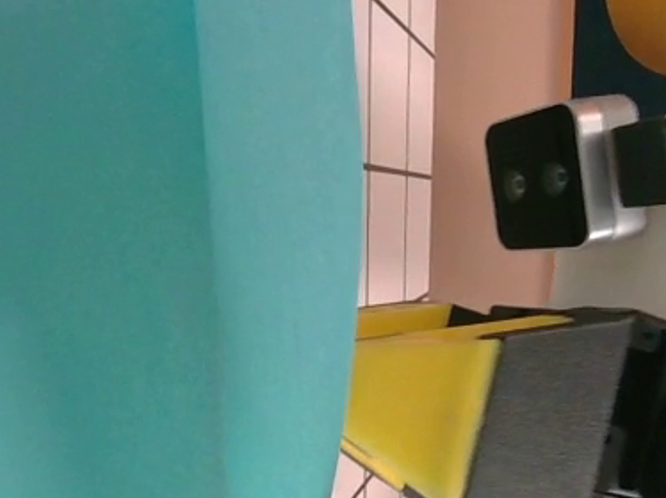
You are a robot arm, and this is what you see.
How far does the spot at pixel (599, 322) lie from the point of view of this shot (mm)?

155

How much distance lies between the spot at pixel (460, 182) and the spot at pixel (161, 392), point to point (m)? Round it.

0.50

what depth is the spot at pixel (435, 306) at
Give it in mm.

217

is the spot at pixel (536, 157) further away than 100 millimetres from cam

yes

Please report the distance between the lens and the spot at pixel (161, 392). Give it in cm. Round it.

21

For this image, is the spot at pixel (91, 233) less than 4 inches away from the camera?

no

